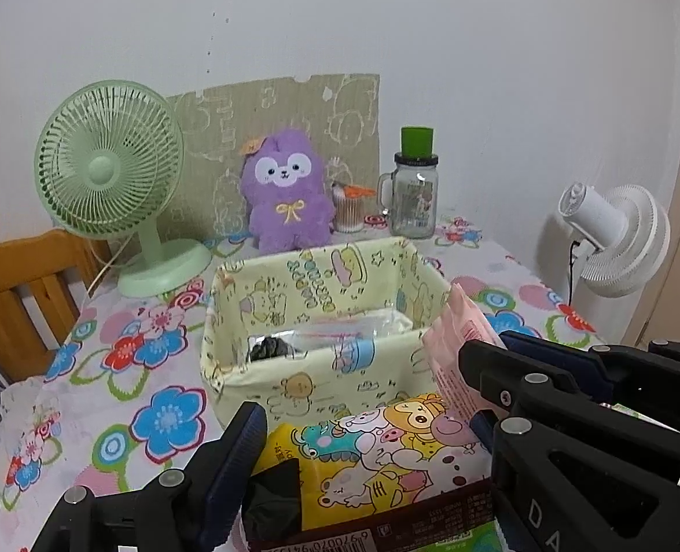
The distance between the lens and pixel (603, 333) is 43 inches.
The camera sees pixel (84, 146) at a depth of 13 inches.
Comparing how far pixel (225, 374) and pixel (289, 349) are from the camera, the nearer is pixel (225, 374).
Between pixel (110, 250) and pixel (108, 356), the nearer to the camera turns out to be pixel (108, 356).
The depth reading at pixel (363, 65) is 23 inches.
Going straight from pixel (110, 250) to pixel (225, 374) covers 23 inches.
